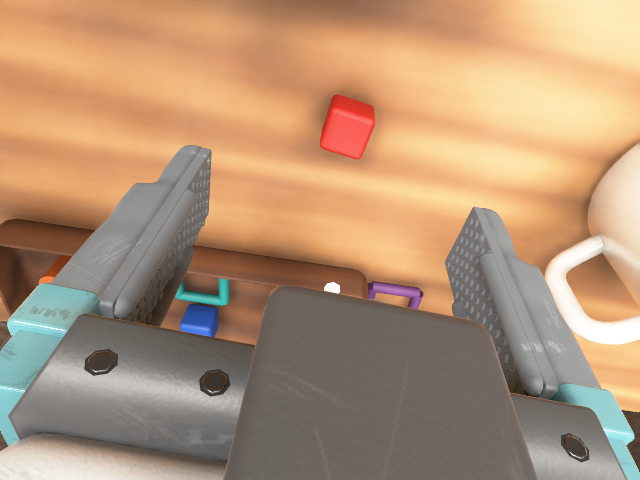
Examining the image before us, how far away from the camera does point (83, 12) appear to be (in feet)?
0.69

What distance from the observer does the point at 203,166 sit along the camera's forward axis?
0.456 feet

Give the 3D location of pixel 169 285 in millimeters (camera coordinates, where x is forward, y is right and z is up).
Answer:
(123, -44, -13)

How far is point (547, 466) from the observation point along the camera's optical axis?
67 mm

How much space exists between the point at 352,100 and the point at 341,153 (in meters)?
0.03

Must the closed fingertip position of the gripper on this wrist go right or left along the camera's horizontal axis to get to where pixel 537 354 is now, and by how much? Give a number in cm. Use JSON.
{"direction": "right", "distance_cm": 4.6}

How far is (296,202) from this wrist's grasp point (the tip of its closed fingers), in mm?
116

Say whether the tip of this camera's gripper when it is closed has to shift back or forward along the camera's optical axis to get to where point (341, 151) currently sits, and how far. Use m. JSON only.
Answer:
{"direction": "forward", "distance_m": 0.063}

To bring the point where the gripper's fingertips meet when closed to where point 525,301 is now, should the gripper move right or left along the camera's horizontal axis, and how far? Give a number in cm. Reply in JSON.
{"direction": "right", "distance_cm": 5.0}

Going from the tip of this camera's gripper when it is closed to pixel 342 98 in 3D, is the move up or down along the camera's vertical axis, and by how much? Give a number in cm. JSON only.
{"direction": "up", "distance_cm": 6.3}

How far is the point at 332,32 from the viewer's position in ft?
0.69

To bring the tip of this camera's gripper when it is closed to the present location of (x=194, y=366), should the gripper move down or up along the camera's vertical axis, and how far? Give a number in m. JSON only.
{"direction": "down", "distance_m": 0.032}

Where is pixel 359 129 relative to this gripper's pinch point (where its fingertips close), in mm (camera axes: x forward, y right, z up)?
(55, 14, 45)

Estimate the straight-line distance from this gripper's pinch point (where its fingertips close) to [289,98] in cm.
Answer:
10.1

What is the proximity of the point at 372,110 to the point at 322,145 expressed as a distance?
0.106ft

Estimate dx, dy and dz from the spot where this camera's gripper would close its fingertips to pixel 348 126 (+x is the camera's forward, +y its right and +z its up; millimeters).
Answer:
(55, 8, 46)

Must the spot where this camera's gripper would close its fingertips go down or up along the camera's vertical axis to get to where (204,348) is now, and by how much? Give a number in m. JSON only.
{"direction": "down", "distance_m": 0.030}

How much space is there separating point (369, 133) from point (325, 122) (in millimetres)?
24

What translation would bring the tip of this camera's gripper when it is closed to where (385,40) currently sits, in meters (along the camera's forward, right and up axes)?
(0.051, 0.026, 0.088)

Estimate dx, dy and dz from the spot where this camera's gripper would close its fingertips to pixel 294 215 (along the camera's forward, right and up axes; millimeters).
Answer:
(119, -23, 5)
